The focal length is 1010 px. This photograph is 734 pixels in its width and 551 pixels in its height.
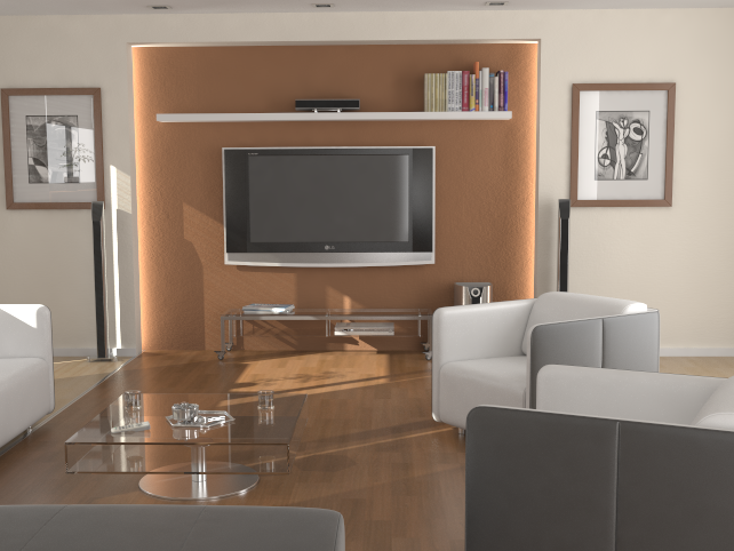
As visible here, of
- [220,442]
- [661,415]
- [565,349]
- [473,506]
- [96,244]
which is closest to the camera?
[473,506]

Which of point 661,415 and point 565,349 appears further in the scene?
point 565,349

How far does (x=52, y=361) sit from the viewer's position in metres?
5.52

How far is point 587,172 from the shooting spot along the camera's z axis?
7.41 metres

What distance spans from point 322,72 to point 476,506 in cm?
510

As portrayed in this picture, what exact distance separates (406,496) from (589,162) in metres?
3.87

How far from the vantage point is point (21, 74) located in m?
7.43

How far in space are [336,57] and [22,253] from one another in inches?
109

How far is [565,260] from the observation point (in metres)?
7.25

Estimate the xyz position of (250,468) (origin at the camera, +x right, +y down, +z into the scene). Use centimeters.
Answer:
(-47, 78, 407)

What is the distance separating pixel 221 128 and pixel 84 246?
1.35 meters

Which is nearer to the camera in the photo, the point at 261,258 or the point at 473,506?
the point at 473,506

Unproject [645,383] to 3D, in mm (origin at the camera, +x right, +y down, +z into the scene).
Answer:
(969, 377, 3530)

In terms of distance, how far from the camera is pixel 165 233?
7.78 m

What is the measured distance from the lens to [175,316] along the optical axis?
7842 mm

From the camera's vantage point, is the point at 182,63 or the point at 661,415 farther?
the point at 182,63

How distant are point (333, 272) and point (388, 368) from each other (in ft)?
3.45

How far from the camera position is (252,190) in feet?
25.1

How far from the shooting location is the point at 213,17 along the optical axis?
736cm

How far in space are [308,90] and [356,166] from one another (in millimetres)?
676

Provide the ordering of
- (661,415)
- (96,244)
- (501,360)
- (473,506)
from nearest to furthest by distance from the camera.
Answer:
1. (473,506)
2. (661,415)
3. (501,360)
4. (96,244)

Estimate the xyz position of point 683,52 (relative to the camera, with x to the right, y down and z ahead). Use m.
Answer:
(2.26, -1.60, 7.31)

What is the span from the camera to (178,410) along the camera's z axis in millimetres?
4298
